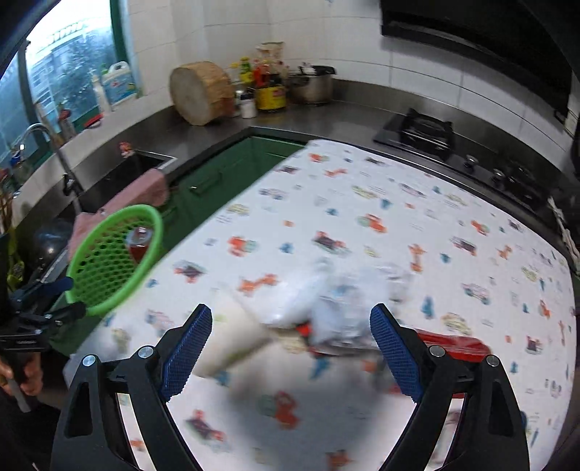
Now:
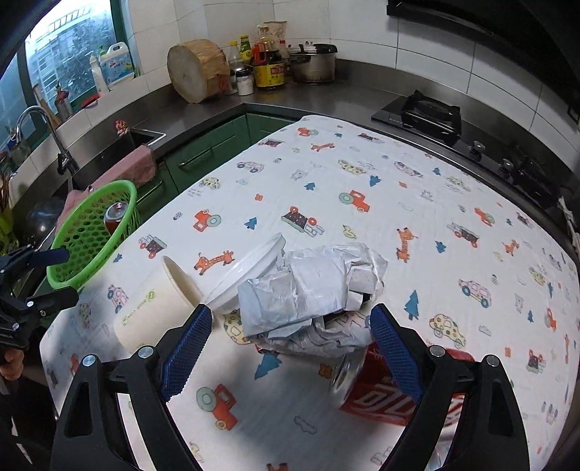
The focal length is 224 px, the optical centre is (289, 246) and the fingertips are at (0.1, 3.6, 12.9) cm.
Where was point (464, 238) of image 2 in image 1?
[464, 249]
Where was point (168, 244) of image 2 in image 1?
[208, 270]
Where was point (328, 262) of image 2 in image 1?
[376, 279]
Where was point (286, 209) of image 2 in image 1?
[315, 234]
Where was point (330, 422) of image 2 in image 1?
[376, 408]
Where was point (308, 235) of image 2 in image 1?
[339, 256]
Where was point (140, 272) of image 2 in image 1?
[181, 296]
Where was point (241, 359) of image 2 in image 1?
[295, 366]
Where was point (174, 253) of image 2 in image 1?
[216, 278]
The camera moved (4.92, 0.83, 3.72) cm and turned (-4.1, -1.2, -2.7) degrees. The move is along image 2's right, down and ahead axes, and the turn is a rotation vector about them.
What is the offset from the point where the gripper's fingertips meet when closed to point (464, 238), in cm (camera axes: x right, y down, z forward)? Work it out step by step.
Match in image 1: (464, 249)
Lens distortion: too large to triangulate
Depth by eye ≈ 23.5 cm
Right of the camera ≈ 23.9 cm
Down from the camera ≈ -1.1 cm
Offset = (right, down, depth) - fingertips = (23.9, -1.1, 23.5) - (0.1, 3.6, 12.9) = (23.8, -4.7, 10.6) cm
Between the fingers? no
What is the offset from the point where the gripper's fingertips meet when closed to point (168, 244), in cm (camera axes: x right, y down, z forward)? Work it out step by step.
Match in image 1: (208, 270)
Lens distortion: too large to triangulate
Depth by eye ≈ 26.5 cm
Right of the camera ≈ -16.0 cm
Down from the camera ≈ -0.3 cm
Offset = (right, down, depth) - fingertips = (-16.0, -0.3, 26.5) - (0.1, 3.6, 12.9) = (-16.1, -3.9, 13.6) cm
Between the fingers? no
